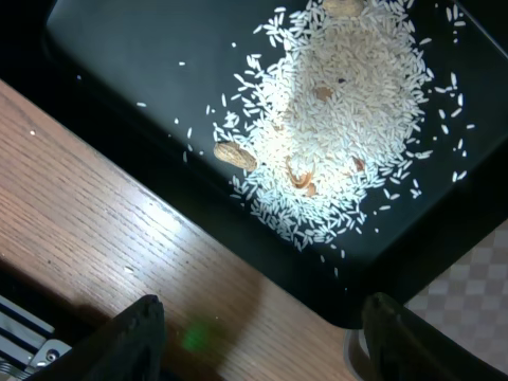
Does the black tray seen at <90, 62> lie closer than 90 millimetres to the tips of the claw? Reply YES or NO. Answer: NO
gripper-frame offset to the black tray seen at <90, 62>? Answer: left by 100 millimetres, then up by 52 millimetres, then forward by 143 millimetres
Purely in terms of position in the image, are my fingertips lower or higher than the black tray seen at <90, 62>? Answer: lower
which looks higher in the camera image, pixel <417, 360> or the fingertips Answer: the fingertips
